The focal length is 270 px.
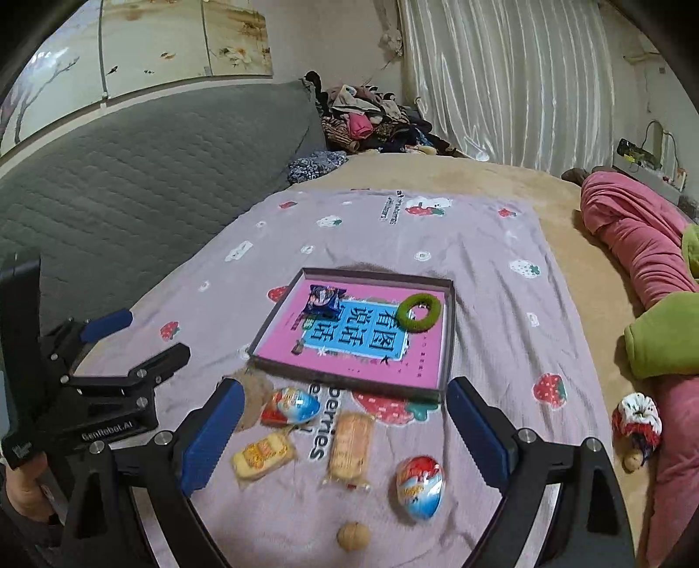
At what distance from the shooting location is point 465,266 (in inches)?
20.25

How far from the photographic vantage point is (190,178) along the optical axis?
745mm

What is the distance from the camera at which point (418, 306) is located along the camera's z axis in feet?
1.528

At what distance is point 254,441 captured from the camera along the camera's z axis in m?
0.312

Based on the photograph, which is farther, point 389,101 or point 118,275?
point 389,101

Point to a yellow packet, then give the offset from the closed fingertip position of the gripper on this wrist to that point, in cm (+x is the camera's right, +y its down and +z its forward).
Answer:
(262, 457), offset (-10.2, 14.6, 14.6)

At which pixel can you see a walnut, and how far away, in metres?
(353, 535), 0.193 metres

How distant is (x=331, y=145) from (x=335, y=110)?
309 millimetres

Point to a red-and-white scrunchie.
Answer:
[636, 420]

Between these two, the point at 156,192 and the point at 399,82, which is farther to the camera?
the point at 399,82

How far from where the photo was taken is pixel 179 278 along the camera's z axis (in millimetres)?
631

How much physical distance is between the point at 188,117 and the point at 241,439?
3.429 feet

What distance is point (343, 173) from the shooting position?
3.960 ft

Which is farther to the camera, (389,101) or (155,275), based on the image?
(389,101)

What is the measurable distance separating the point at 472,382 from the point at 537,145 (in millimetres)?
2643

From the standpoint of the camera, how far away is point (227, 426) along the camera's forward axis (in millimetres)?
94

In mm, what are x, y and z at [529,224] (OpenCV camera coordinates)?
(532, -235, 622)

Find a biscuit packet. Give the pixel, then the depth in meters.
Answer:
[350,450], 0.268 meters

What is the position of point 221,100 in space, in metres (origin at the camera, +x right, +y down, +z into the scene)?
(-0.534, -0.874, 0.802)

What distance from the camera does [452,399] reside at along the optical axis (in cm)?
10.8

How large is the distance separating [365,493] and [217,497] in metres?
0.188
